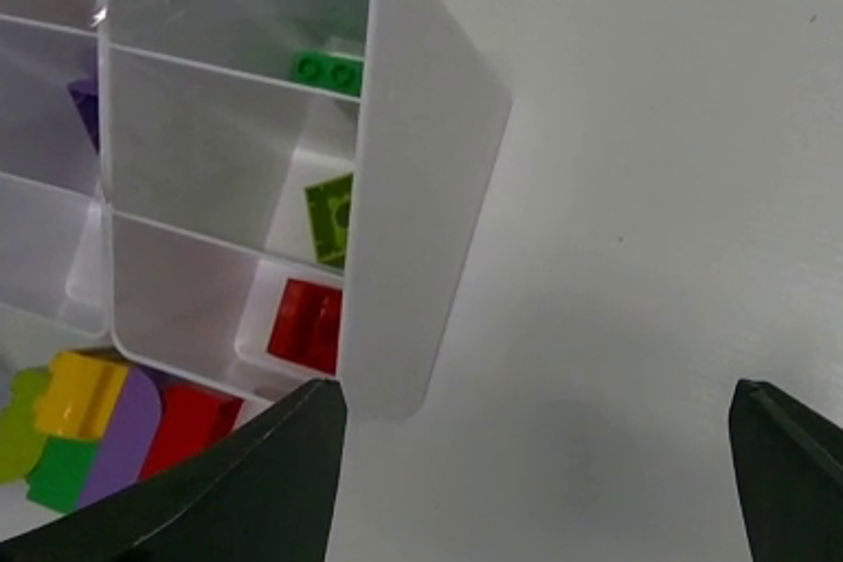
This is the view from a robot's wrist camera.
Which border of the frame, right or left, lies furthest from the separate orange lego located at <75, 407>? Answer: Right.
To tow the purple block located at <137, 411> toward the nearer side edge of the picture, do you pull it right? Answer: No.
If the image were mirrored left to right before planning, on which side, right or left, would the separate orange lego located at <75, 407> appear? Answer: Right.
